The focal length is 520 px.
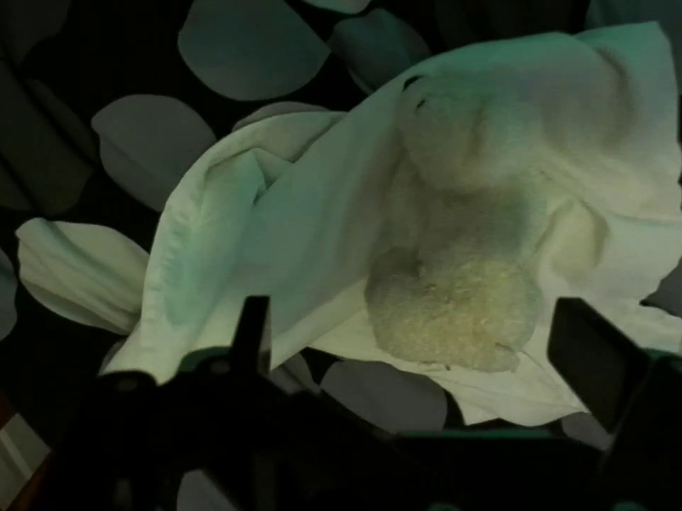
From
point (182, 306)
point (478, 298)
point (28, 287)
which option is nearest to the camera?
point (478, 298)

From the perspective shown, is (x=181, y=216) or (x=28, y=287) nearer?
(x=181, y=216)

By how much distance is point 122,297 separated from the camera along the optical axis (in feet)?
1.215

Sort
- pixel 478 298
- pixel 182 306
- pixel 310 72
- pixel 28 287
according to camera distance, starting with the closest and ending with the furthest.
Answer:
pixel 478 298, pixel 182 306, pixel 310 72, pixel 28 287

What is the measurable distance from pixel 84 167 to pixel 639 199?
35.7 centimetres

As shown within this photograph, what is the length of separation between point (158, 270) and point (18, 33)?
204 millimetres

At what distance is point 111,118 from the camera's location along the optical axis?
0.350 meters

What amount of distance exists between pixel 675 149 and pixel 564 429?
0.231 m

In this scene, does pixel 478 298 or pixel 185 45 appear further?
pixel 185 45

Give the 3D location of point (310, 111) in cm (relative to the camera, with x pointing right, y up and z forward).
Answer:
(-2.0, 9.2, 33.2)

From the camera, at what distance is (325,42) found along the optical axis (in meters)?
0.322

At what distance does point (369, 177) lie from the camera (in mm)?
314

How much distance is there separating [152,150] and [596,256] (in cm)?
29.3

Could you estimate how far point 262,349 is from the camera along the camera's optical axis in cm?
13.3

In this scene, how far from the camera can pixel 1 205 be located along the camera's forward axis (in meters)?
0.352

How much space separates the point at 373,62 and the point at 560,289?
180mm

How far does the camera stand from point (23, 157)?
13.89 inches

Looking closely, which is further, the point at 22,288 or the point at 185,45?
the point at 22,288

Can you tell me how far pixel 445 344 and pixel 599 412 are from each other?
14.0 cm

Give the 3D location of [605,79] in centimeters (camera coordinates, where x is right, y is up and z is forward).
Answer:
(14.2, 9.5, 29.2)

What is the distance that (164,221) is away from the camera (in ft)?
1.010

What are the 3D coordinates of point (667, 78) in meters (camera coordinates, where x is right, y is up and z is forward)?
(0.173, 0.094, 0.289)

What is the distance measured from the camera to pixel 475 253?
27.1 centimetres
